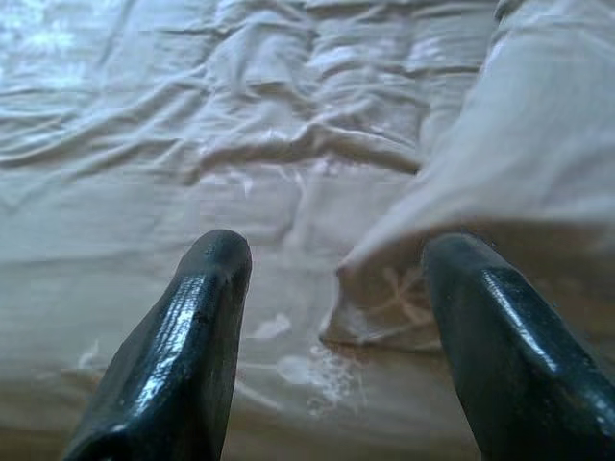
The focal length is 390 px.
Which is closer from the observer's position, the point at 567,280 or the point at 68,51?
the point at 567,280

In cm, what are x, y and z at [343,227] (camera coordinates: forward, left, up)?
(37.9, -3.2, 0.5)

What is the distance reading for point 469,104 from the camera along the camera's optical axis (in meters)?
0.370

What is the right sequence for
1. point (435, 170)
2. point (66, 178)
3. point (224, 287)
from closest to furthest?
point (224, 287) → point (435, 170) → point (66, 178)

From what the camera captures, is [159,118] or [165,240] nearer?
[165,240]

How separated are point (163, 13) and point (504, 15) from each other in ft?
1.626

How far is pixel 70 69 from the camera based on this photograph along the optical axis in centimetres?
52.0

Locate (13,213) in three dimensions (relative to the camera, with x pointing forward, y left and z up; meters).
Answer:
(0.391, 0.306, 0.019)

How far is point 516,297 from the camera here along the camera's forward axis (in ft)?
0.219

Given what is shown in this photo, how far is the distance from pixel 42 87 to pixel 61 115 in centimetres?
7.1

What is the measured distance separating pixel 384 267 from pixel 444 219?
0.062 metres

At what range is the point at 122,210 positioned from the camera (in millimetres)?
391

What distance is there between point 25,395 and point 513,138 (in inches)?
17.18

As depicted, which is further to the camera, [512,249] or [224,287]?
[512,249]

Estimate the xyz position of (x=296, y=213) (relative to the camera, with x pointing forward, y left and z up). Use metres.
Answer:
(0.388, 0.014, 0.019)

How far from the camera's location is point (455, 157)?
0.311 m

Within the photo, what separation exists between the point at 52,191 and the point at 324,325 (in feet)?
1.060

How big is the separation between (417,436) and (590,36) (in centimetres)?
39.5

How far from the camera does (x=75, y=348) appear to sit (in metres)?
0.316

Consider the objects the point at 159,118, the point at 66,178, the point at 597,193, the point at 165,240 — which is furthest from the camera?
the point at 159,118

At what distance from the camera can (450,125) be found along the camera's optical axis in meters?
0.459

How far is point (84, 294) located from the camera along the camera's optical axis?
13.44 inches

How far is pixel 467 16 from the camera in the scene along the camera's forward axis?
0.570m
